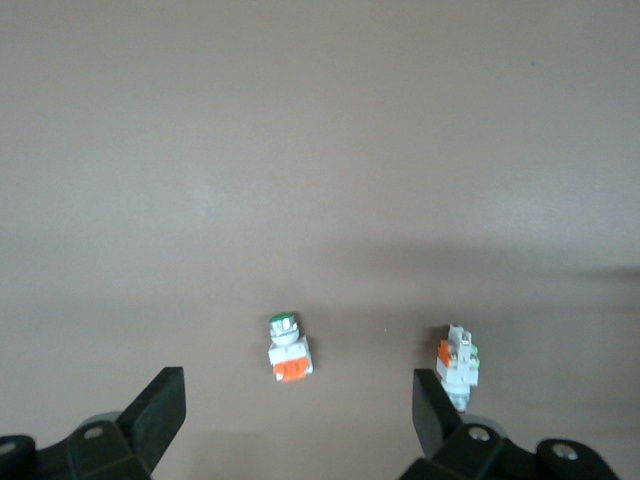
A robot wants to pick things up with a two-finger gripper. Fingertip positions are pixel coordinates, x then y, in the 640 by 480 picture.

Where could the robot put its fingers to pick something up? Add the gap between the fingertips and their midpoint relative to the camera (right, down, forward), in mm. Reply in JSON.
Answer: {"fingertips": [[261, 349], [316, 336]], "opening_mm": 58, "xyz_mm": [-35, 102, 400]}

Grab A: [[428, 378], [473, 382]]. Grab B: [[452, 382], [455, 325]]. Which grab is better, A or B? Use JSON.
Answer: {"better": "A", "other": "finger_hits_object"}

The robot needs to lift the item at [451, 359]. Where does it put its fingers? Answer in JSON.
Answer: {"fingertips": [[419, 365], [486, 358]]}

